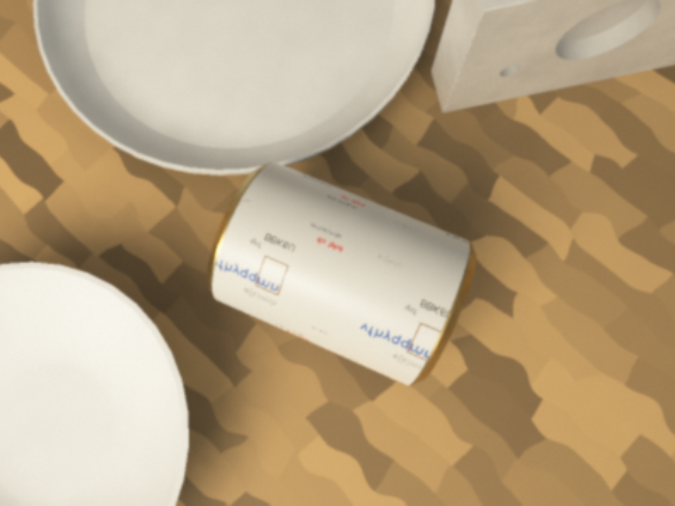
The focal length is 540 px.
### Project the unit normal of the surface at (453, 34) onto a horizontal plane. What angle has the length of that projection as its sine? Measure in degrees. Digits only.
90

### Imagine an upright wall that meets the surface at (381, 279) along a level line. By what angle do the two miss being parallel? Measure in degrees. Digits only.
87

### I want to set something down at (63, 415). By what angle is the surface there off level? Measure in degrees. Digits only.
0

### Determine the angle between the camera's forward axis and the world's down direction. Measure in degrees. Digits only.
12

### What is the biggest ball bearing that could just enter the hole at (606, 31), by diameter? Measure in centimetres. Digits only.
4.7

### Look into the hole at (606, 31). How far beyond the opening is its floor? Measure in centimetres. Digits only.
1.1

